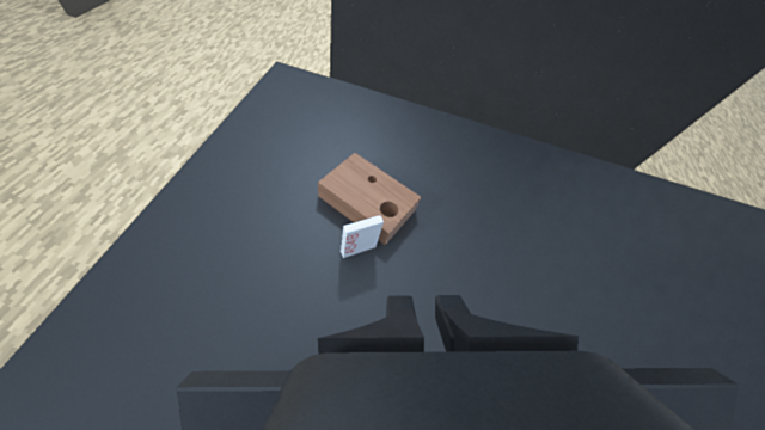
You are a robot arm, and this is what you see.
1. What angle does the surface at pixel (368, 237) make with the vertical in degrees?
0°
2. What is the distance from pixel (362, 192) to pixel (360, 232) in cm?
6.5 centimeters
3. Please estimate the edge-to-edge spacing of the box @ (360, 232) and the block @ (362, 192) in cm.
0.5 centimeters
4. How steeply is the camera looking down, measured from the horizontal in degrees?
55°
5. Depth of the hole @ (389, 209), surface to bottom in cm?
2.2 centimeters
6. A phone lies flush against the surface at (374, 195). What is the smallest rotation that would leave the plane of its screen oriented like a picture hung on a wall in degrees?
90°
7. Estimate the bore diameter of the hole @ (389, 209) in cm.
2.1 centimeters
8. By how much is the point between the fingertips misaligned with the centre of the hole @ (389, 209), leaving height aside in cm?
15.2 centimeters
